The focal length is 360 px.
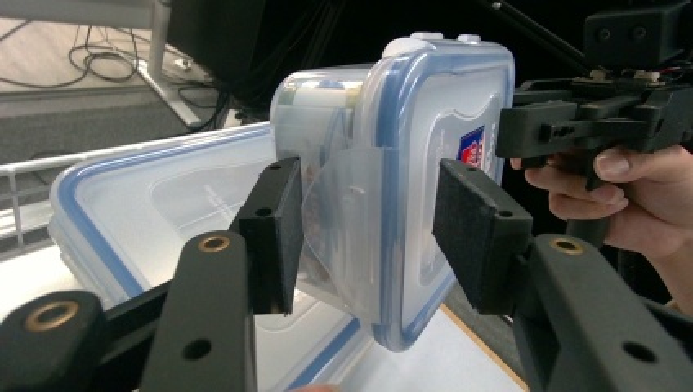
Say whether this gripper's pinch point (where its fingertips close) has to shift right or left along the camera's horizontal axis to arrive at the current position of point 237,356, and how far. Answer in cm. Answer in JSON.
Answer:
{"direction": "left", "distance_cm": 2.0}

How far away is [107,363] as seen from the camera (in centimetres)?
6.1

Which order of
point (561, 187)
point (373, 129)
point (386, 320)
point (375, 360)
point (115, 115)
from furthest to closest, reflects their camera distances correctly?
point (115, 115)
point (375, 360)
point (561, 187)
point (386, 320)
point (373, 129)

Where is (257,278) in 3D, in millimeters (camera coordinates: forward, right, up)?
(84, -21, -20)

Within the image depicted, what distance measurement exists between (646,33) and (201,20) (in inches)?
66.77

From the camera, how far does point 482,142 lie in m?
0.178

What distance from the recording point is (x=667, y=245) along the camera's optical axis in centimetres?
22.7

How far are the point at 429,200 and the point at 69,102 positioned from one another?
5.554 feet

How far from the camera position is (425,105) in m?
0.114

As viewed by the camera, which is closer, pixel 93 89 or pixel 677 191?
pixel 677 191

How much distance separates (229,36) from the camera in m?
1.453

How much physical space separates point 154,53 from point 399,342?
1877 mm

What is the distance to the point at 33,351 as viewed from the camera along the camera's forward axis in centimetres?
5.0

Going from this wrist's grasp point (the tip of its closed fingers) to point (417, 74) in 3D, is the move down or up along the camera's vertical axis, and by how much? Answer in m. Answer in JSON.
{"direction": "up", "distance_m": 0.031}

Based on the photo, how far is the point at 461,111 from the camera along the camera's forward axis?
0.149 metres

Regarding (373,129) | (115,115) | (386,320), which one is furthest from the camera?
(115,115)

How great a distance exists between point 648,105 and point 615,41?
0.237 feet

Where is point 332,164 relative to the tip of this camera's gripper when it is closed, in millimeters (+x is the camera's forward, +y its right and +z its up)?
(11, -9, 6)

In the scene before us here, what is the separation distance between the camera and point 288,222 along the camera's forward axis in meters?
0.092

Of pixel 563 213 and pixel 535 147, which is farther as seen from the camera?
pixel 563 213

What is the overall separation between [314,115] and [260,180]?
0.034 meters

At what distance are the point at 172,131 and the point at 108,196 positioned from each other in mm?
1561

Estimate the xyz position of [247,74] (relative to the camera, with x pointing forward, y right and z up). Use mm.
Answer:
(1478, -414, 510)

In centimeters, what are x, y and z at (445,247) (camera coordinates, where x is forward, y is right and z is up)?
(11.1, 3.1, -1.6)

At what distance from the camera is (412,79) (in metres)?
0.101

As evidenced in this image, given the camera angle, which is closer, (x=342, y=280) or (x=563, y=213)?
(x=342, y=280)

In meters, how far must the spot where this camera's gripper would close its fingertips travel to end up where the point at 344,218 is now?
0.020
